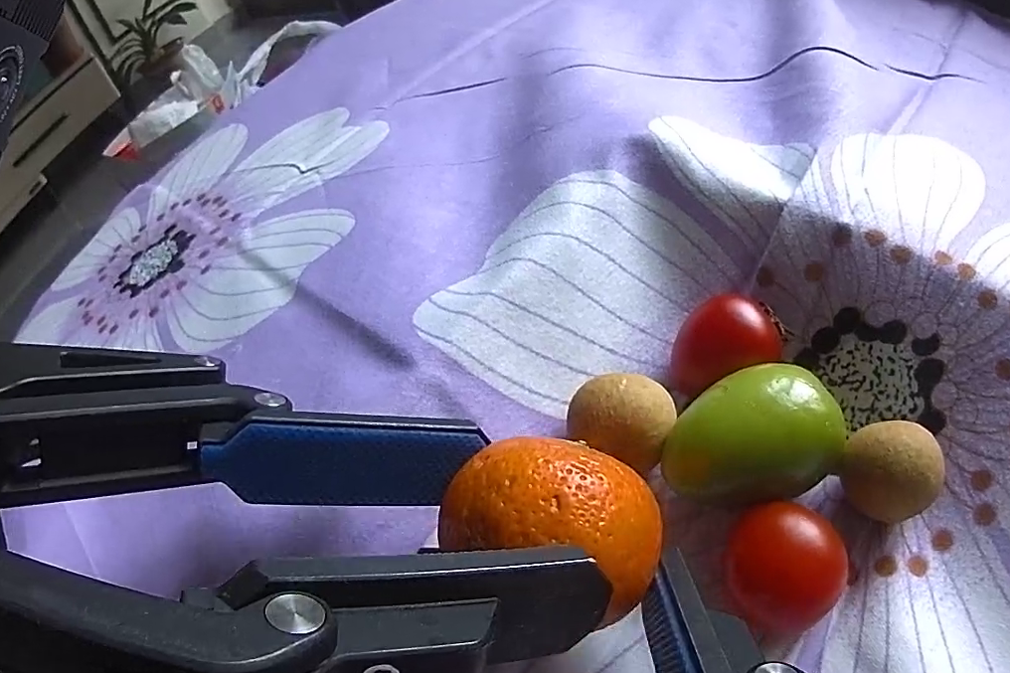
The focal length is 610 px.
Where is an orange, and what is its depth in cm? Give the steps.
Pixel: (521, 493)
Endpoints: (458, 472), (657, 562)
Size in pixels = sqrt((657 - 458)**2 + (562 - 472)**2) = 218 px
True size ~ 3.8 cm
Depth = focal length * true size / size in pixels = 610 * 3.8 / 218 = 10.6 cm
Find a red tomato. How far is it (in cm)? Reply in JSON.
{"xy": [786, 565], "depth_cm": 11.8}
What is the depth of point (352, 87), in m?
0.311
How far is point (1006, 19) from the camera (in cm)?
27.5
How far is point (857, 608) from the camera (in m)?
0.126
